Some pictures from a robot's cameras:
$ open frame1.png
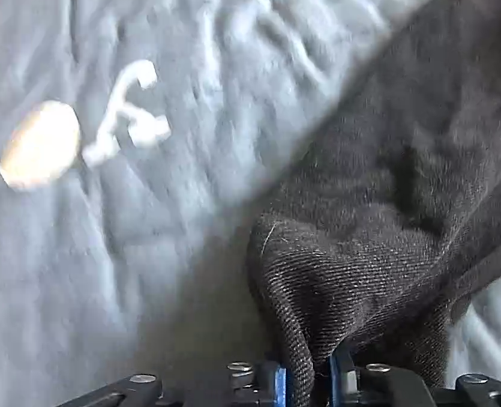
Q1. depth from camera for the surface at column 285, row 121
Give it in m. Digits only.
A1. 0.230

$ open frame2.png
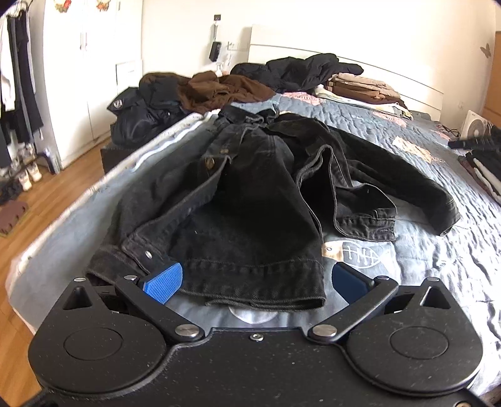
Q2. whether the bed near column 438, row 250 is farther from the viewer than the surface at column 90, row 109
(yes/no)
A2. No

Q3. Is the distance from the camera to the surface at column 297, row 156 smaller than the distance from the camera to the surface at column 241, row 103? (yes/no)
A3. Yes

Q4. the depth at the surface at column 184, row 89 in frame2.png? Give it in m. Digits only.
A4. 1.030

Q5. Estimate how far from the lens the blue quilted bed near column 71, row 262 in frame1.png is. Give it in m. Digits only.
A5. 0.200

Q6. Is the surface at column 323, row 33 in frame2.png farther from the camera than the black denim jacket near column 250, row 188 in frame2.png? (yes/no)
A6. Yes

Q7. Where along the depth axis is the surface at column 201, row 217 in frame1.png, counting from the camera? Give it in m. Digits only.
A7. 0.206

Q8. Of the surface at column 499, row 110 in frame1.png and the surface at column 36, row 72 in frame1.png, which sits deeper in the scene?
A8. surface at column 36, row 72 in frame1.png

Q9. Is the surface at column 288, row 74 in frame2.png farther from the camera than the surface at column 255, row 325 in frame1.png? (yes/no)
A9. Yes

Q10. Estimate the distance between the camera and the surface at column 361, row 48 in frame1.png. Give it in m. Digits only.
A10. 0.258

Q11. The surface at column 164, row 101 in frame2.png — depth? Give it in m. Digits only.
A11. 1.001

